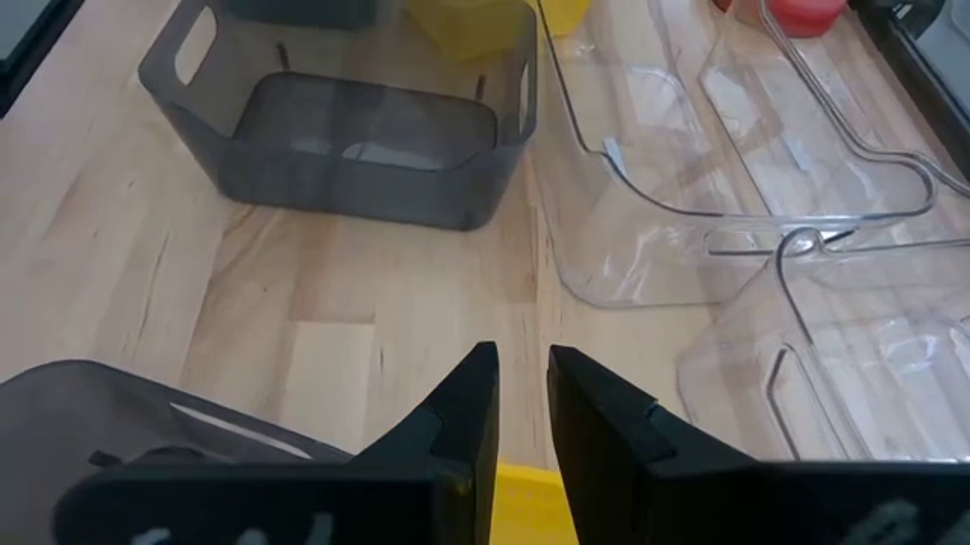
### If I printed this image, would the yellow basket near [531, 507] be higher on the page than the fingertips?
No.

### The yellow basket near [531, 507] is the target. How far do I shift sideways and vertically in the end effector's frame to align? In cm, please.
The gripper should go 1.0 centimetres right and 10.5 centimetres down.

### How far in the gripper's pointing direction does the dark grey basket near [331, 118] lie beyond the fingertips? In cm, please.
Around 26.5 centimetres to go.

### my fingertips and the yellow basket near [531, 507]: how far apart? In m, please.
About 0.122 metres.

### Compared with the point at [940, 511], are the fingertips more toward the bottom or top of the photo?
The fingertips are closer to the top edge than the point at [940, 511].

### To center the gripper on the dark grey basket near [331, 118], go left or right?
My answer: left.

